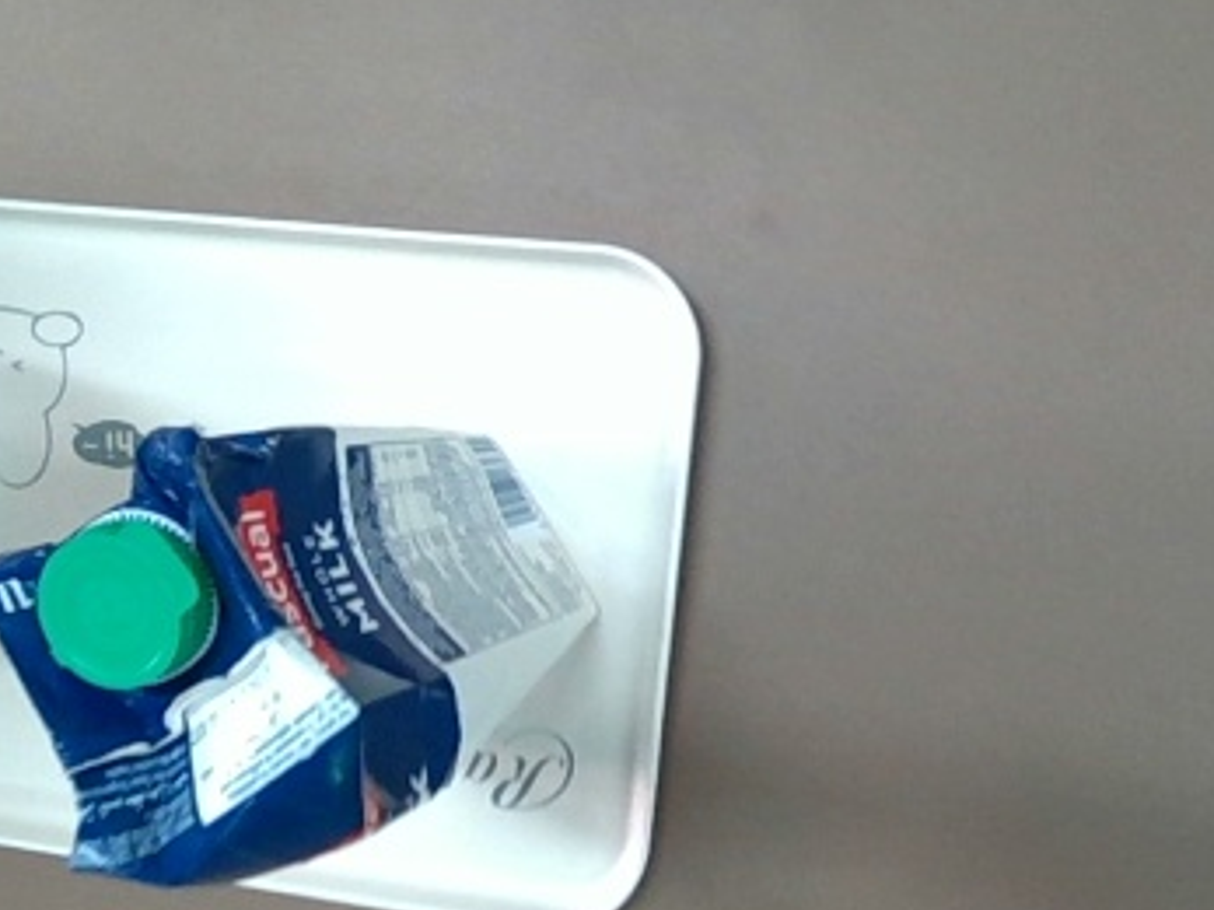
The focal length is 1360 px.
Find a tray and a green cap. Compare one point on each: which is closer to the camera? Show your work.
Tray: pixel (127, 327), depth ≈ 46.6 cm
Green cap: pixel (127, 593), depth ≈ 25.1 cm
Depths: 25.1 < 46.6
Answer: green cap
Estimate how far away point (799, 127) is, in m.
0.429
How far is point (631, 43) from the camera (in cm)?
43.7
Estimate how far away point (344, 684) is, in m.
0.253
